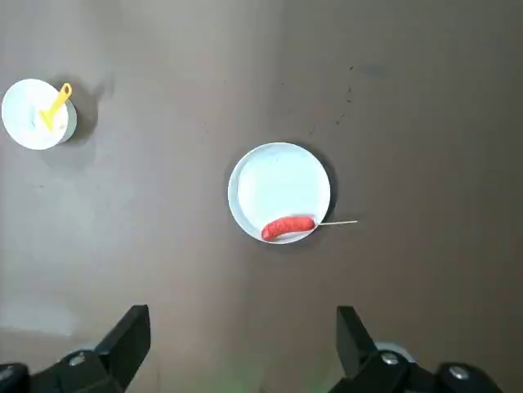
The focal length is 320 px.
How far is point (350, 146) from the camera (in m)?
0.570
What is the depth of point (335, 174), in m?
0.579
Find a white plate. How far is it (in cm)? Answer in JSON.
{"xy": [279, 180], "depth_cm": 58.1}
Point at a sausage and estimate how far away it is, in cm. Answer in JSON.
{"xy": [288, 224], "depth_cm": 56.7}
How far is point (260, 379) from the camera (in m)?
0.646
